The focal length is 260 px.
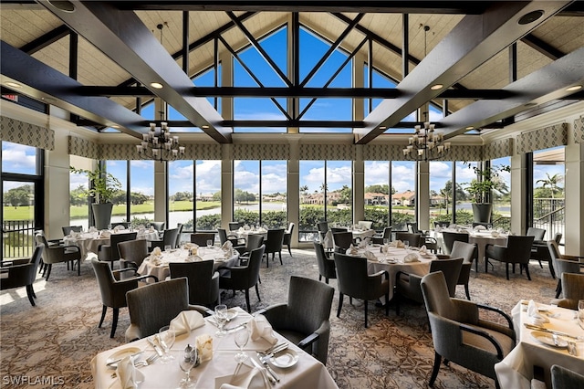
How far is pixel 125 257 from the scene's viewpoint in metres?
4.34

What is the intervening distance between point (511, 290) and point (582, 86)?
11.2 ft

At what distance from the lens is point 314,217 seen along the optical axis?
28.8ft

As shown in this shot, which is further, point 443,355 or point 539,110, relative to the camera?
point 539,110

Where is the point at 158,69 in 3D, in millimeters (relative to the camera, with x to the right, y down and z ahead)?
(-1700, -1584, 3273)

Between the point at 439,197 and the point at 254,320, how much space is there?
874 centimetres

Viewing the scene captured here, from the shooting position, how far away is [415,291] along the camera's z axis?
3412 millimetres

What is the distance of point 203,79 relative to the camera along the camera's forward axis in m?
7.96

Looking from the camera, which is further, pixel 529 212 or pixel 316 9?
pixel 529 212

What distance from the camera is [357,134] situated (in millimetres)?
8211

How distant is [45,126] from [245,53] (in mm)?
5620

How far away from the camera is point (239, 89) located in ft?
14.4

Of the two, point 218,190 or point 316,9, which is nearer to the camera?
point 316,9

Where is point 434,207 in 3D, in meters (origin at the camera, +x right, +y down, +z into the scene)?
(4.81, 0.45, 8.67)

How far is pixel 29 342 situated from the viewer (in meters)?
3.06

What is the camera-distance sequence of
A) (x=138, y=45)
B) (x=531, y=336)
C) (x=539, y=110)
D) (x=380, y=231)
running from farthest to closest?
1. (x=380, y=231)
2. (x=539, y=110)
3. (x=138, y=45)
4. (x=531, y=336)

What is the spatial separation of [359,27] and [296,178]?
450 centimetres

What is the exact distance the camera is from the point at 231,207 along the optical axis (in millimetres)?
8500

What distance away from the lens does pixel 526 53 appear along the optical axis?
210 inches

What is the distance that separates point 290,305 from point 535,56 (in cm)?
698

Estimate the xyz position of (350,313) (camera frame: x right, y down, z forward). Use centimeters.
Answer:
(88, 177, 383)

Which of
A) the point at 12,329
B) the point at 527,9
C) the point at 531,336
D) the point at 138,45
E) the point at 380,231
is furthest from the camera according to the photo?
the point at 380,231

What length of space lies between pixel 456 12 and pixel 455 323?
2.93 m
